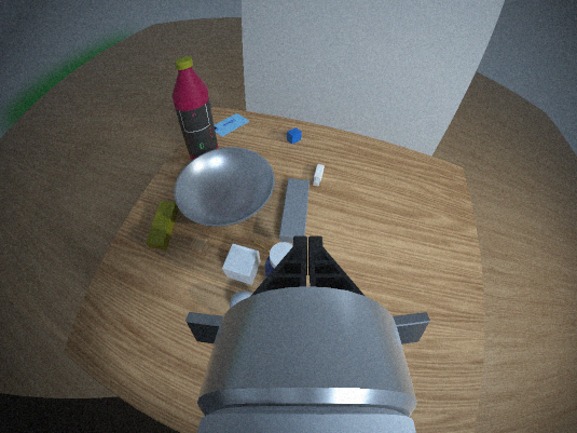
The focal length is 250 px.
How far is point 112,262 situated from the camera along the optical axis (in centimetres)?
36.2

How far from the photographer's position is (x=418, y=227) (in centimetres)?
42.5

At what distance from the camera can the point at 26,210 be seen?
3.696ft

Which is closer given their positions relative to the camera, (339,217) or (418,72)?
(339,217)

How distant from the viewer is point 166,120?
1616 millimetres

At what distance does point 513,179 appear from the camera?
4.797 feet

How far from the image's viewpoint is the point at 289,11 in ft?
1.749

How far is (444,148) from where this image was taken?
1573mm

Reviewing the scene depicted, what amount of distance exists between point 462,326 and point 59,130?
3.118 metres

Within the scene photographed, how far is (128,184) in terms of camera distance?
1.272 metres

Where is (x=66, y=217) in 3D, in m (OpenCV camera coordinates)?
(-1.402, 0.018, 1.120)

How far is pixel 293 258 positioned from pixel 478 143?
2.380 metres

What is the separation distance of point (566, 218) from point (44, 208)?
4.358 meters

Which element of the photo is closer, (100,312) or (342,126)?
(100,312)

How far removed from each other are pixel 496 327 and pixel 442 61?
4.072 ft

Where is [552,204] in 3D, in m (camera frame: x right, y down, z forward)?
(2.445, -0.090, 1.347)

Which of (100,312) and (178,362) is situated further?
(100,312)

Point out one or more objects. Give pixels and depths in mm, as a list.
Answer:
- bottle (193,109): 391 mm
- bowl (224,187): 455 mm
- plug (318,175): 469 mm
- block (294,210): 410 mm
- cube (242,264): 335 mm
